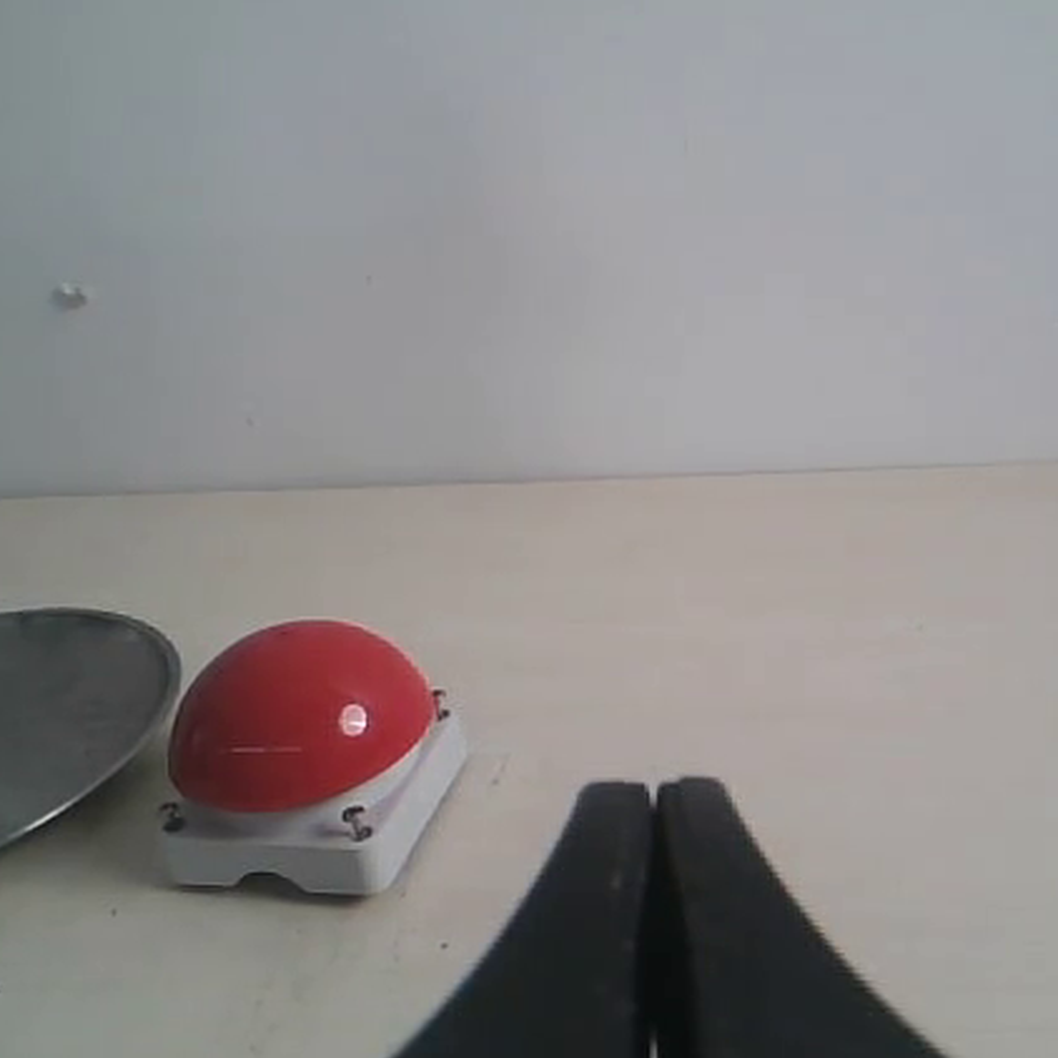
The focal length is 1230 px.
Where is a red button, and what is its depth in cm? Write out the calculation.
Position in the image: (302, 718)
Edge pixels: (168, 747), (463, 766)
Size in the image = √((463 - 168)² + (766 - 747)²) = 296 px
Real size ≈ 10.2 cm
Distance from the camera = focal length × real size / size in the image = 1230 × 10.2 / 296 = 42.4 cm
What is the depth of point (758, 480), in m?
0.698
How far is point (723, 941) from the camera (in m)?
0.086
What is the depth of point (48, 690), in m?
0.549
